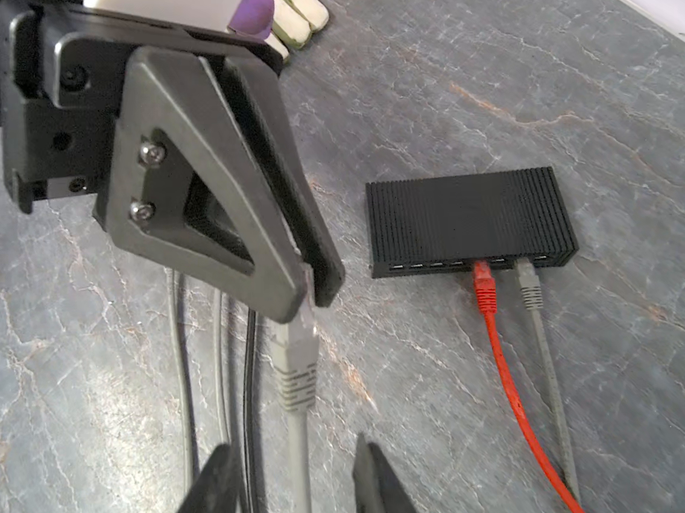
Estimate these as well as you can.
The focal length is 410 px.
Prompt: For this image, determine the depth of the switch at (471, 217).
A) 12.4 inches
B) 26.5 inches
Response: A

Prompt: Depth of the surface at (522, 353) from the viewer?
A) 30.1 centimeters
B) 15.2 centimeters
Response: A

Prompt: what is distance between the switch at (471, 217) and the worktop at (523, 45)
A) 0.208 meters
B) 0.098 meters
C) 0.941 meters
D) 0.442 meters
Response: A

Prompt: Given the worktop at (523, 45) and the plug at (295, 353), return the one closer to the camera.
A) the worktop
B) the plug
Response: B

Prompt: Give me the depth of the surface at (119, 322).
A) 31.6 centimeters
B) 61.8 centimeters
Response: A

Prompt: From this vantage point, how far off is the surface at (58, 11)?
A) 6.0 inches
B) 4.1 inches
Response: B

